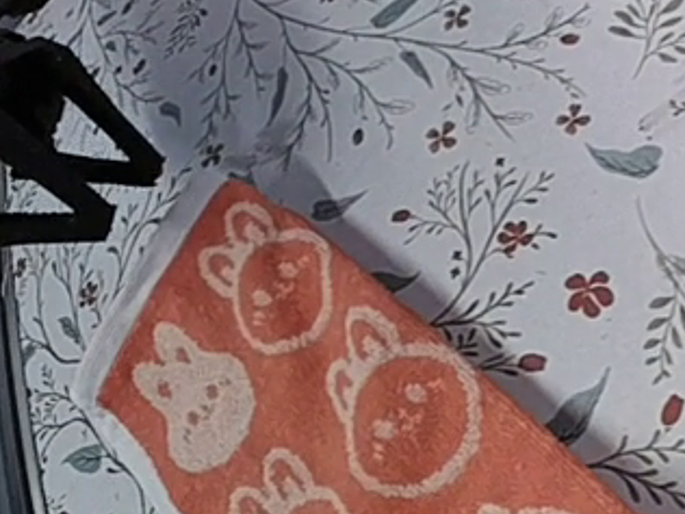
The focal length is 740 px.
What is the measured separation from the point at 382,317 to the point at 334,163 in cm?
9.5

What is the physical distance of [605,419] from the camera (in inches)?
8.28

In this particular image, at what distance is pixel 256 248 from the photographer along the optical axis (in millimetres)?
285

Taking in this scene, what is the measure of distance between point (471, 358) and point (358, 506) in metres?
0.06

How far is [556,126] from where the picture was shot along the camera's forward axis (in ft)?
0.86

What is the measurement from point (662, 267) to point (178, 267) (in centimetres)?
19.2

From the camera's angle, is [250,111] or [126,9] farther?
[126,9]

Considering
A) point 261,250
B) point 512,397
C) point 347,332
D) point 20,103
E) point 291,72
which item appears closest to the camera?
point 512,397

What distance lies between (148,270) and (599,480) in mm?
228

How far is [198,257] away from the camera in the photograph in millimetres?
302

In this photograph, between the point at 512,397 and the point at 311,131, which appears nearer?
the point at 512,397

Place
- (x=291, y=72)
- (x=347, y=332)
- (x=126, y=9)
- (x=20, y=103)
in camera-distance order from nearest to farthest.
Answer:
1. (x=347, y=332)
2. (x=20, y=103)
3. (x=291, y=72)
4. (x=126, y=9)

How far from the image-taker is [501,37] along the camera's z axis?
0.29m

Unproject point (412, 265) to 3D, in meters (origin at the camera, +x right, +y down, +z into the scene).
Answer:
(0.026, 0.003, 0.274)

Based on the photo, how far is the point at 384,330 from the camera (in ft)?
0.80

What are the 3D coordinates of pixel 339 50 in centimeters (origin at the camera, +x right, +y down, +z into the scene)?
(-0.2, -9.9, 34.7)

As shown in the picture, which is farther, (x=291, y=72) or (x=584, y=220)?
(x=291, y=72)

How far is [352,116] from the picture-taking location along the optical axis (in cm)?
32.3

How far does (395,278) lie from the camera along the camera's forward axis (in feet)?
0.90

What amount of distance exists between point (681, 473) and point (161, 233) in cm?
25.6

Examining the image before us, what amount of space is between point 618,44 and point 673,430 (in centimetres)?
14.5

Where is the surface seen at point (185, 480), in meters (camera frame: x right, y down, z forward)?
(-0.064, 0.089, 0.283)

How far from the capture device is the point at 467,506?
0.21 meters
